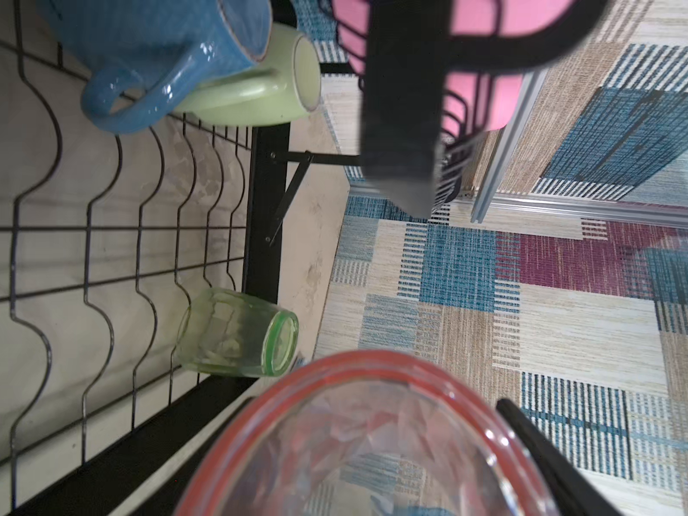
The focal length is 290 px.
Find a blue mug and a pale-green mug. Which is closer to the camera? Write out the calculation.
Blue mug: at (154, 45), depth ≈ 15.7 cm
Pale-green mug: at (268, 95), depth ≈ 22.9 cm
Compare the depths: 15.7 < 22.9
Closer to the camera: blue mug
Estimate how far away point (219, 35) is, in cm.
15.5
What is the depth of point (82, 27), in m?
0.155
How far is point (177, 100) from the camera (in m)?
0.164
